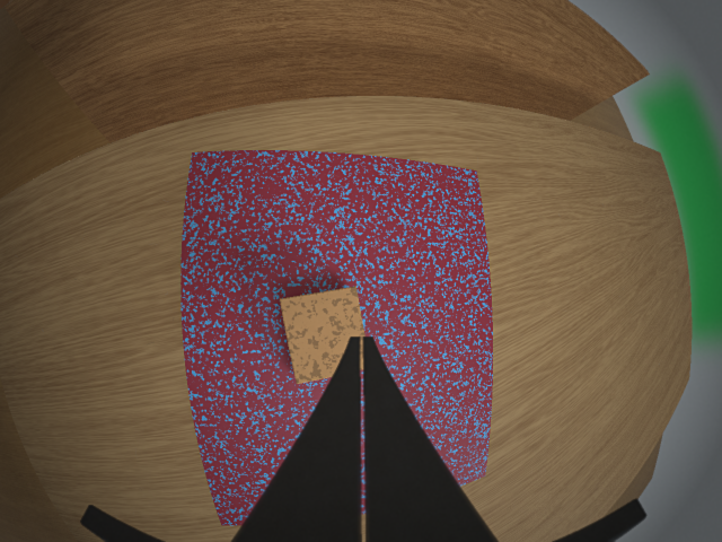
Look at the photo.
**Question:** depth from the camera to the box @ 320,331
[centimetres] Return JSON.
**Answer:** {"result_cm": 20.3}

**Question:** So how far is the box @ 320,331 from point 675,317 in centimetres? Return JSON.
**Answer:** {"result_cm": 99.8}

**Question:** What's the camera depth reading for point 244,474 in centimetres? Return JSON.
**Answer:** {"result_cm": 19.9}

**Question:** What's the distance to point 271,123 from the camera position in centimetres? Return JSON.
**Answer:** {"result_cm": 24.0}

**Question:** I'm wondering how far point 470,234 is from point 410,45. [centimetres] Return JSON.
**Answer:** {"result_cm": 51.4}

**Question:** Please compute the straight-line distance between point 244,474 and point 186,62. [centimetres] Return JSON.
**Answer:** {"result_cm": 64.8}

